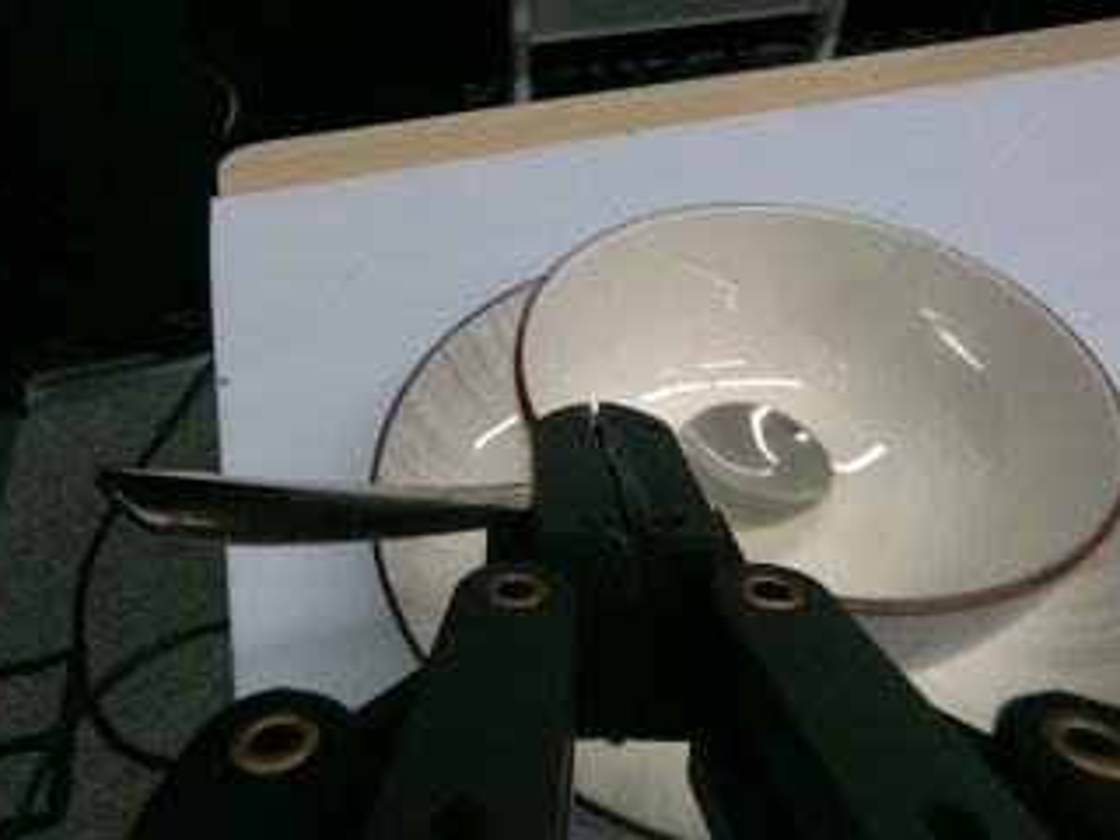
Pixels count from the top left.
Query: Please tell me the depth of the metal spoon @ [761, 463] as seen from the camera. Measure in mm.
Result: 186
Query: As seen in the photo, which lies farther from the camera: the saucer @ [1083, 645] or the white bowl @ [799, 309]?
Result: white bowl
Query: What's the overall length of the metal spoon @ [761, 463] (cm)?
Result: 3.8
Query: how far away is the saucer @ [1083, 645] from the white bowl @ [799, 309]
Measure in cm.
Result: 9.8
